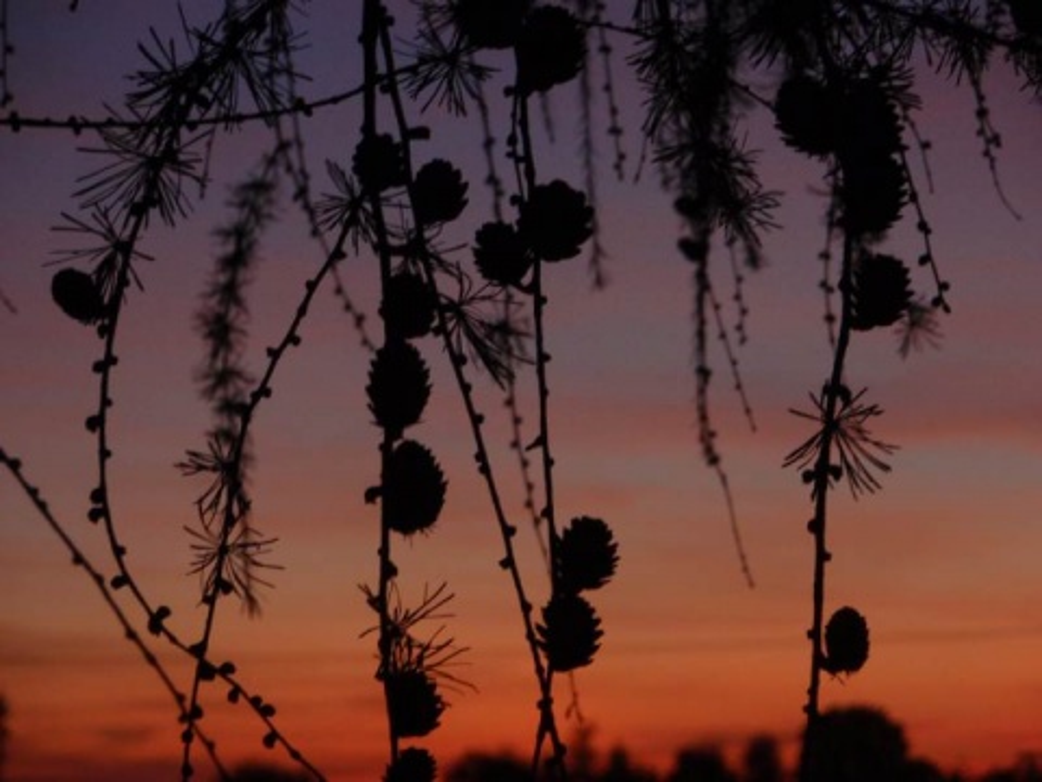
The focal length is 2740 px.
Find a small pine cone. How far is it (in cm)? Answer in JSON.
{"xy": [413, 489], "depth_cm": 86.2}
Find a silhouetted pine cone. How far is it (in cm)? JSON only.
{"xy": [398, 387], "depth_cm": 86.2}
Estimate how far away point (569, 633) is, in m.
0.883
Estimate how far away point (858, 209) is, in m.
0.880
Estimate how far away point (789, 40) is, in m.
1.047
